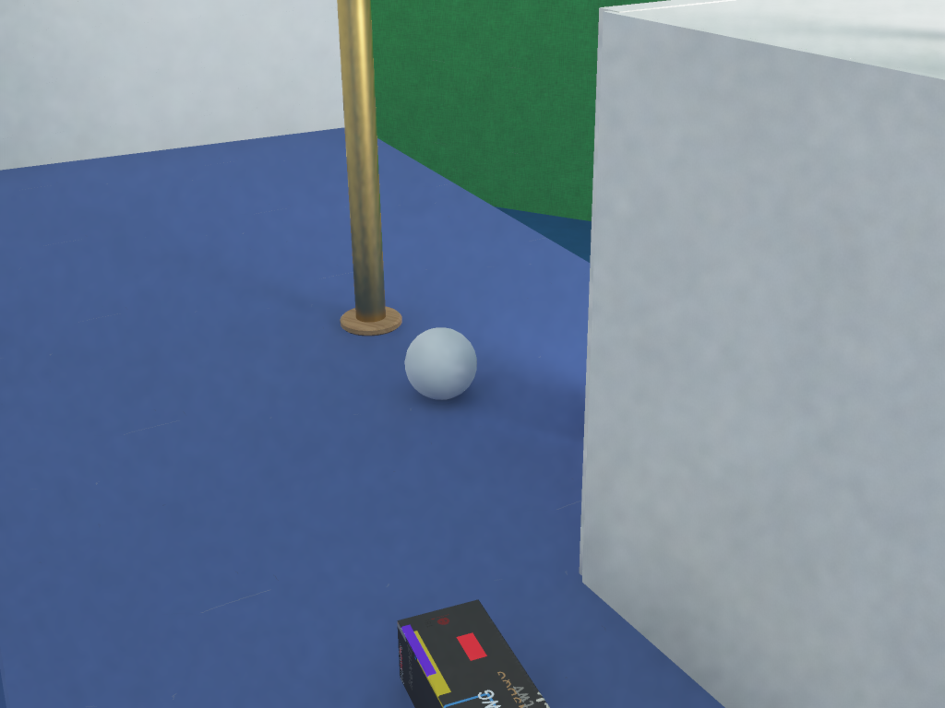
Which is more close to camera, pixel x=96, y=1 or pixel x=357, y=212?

pixel x=357, y=212

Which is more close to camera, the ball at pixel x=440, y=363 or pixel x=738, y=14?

pixel x=738, y=14

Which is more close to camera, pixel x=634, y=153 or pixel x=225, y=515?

pixel x=634, y=153

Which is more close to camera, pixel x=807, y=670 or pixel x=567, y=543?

pixel x=807, y=670

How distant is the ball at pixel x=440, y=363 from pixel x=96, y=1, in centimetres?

91.8

